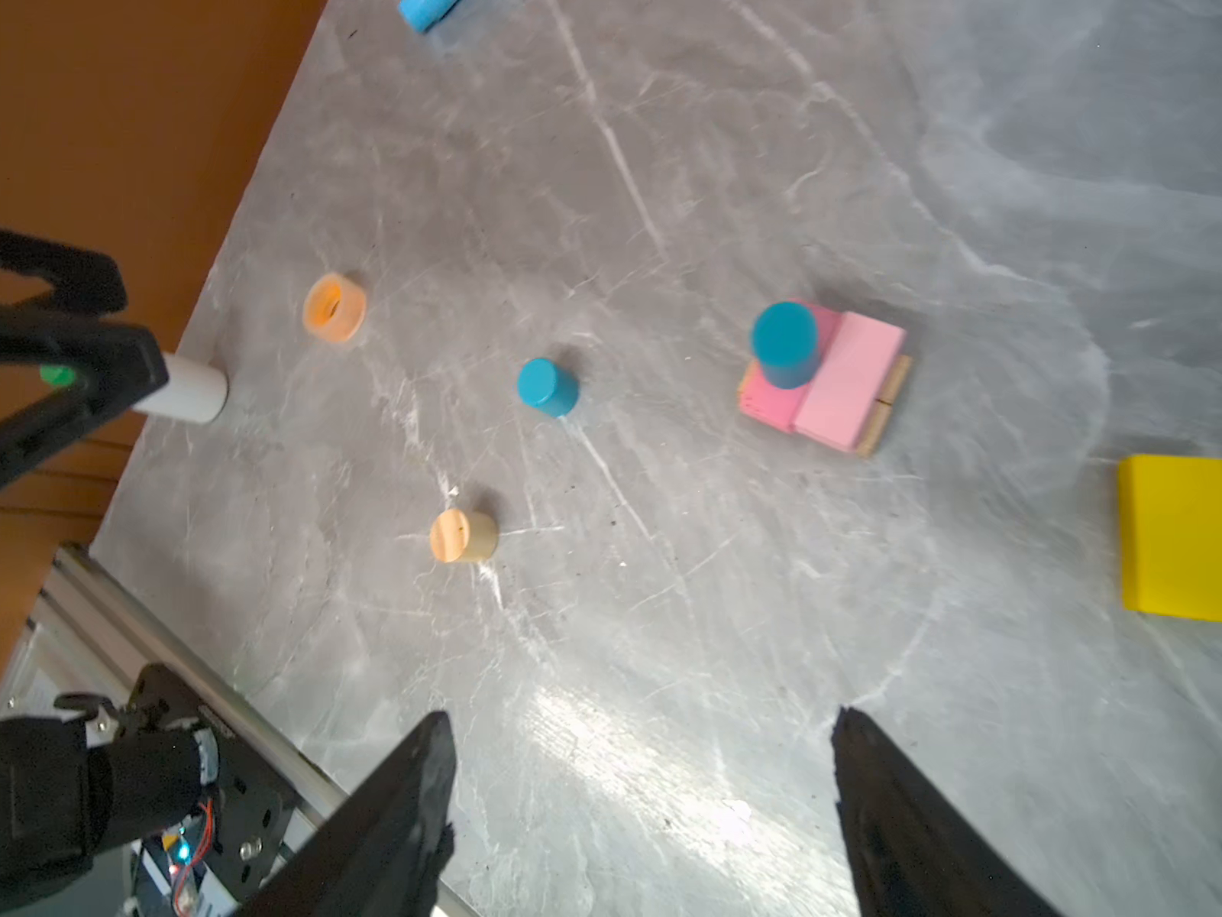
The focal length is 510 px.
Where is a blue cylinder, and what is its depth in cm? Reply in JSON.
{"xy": [546, 387], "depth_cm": 31.2}
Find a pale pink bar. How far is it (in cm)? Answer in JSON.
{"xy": [861, 354], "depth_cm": 24.9}
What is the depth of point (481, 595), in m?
0.333
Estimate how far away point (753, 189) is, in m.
0.323
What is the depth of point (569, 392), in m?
0.326
